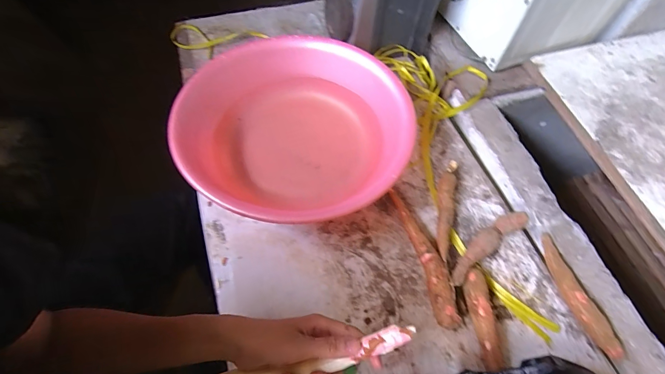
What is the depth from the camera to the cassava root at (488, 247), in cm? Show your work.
Opposite edges: (450, 281), (524, 212)
Actual size across the line of sight ≈ 17.5 cm
Size in pixels = √((524 - 450)² + (281 - 212)²) = 101 px
Focal length ≈ 330 px
Depth = focal length · actual size / size in pixels = 330 · 17.5 / 101 = 57.2 cm
